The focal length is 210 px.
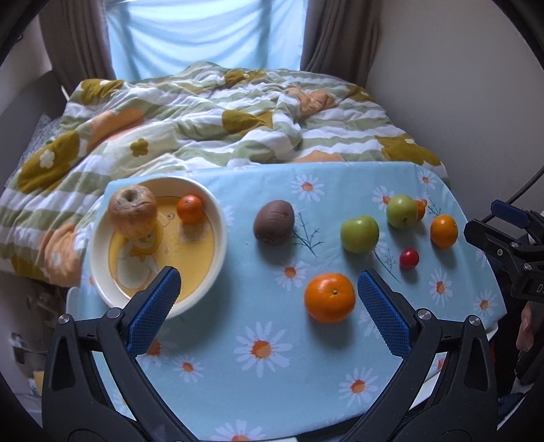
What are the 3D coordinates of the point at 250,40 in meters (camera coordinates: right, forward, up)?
(-0.132, 0.969, 1.137)

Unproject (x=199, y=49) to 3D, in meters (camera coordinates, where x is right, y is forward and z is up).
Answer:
(-0.458, 0.942, 1.074)

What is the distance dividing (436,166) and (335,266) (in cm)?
55.0

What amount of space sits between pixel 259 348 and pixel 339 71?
150.2cm

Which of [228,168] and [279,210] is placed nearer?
[279,210]

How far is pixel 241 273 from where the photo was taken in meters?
0.25

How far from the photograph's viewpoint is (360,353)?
202mm

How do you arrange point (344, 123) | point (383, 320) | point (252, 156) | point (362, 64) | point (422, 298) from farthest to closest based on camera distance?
point (362, 64) > point (344, 123) > point (252, 156) > point (422, 298) > point (383, 320)

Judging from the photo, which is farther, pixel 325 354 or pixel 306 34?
pixel 306 34

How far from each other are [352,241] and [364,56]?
1.33 metres

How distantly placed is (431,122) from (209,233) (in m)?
1.02

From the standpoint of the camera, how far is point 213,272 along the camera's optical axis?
8.29 inches

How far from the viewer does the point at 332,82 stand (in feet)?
3.07

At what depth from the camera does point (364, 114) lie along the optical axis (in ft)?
2.53

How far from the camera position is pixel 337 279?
209 millimetres

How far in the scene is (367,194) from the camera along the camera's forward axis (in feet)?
1.07

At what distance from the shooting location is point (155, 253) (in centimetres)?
24.1

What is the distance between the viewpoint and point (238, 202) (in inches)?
11.76

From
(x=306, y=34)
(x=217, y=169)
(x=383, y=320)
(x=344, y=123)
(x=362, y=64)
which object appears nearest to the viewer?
(x=383, y=320)

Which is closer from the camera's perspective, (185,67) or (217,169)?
(217,169)

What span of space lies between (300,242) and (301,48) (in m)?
1.44

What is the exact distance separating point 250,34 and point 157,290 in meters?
1.47

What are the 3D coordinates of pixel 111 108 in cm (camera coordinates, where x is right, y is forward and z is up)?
(-62.8, 55.2, 42.5)
